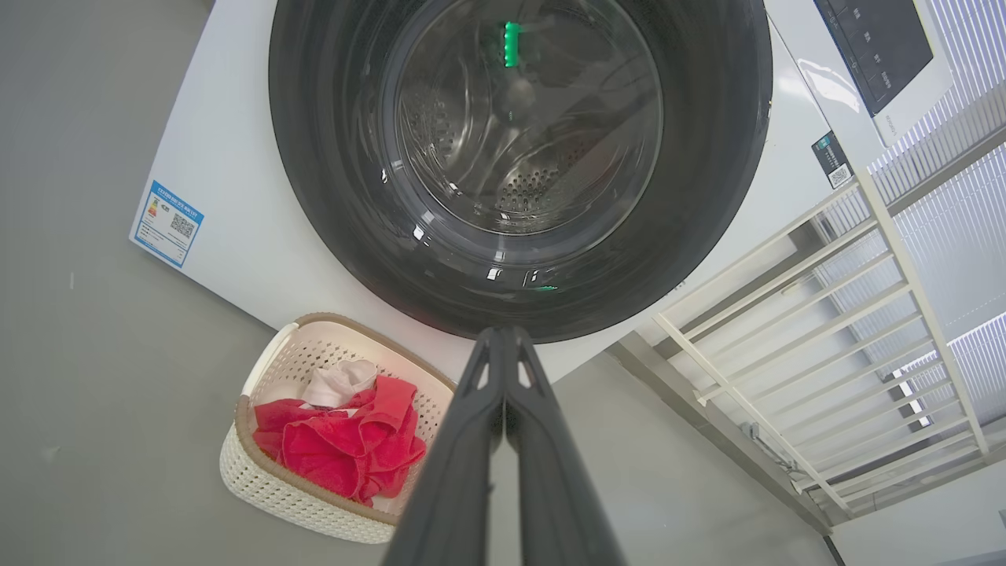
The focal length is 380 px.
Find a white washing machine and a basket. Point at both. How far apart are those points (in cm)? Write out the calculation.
White washing machine: at (602, 183), depth ≈ 45.1 cm
Basket: at (319, 340), depth ≈ 53.8 cm
Difference across the image ≈ 42.5 cm
Depth difference = 53.8 - 45.1 = 8.7 cm
Total distance = sqrt(difference across the image^2 + depth difference^2) = sqrt(42.5^2 + 8.7^2) = 43.4 cm
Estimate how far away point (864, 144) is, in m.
0.403
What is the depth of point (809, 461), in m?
2.090
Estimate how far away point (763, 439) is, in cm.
205.0
